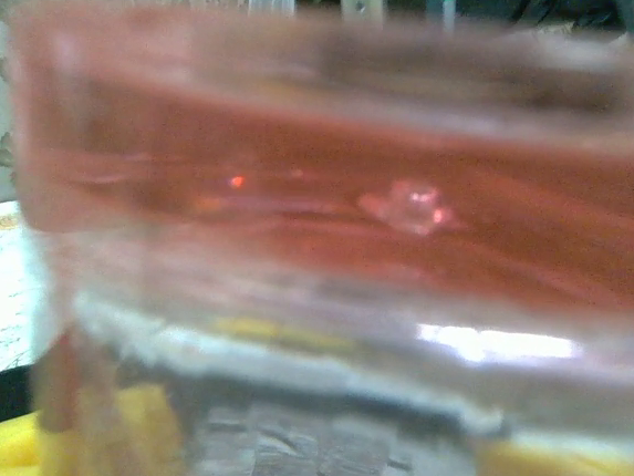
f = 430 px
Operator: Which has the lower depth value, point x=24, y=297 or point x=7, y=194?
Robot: Point x=24, y=297.
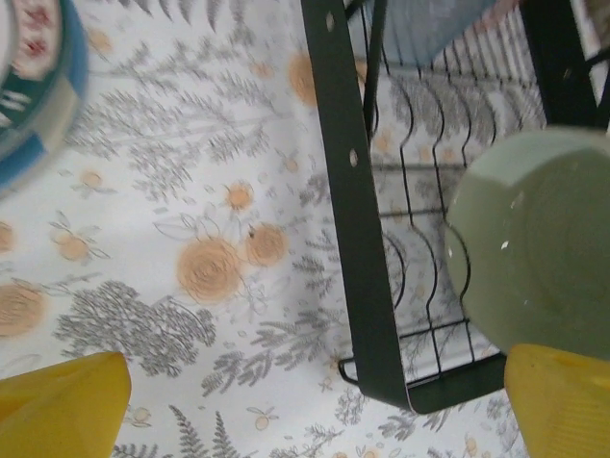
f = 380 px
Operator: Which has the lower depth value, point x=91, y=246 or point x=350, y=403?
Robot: Point x=91, y=246.
